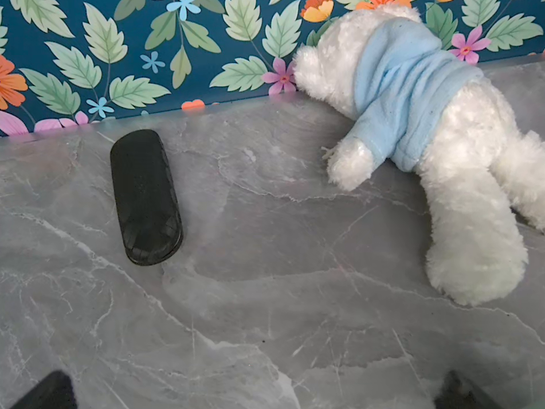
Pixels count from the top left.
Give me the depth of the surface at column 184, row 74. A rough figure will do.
The z-distance from the camera to the surface at column 184, row 74 is 47 cm.

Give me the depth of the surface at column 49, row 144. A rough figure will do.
The z-distance from the camera to the surface at column 49, row 144 is 49 cm.

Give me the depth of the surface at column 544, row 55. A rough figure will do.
The z-distance from the camera to the surface at column 544, row 55 is 51 cm.

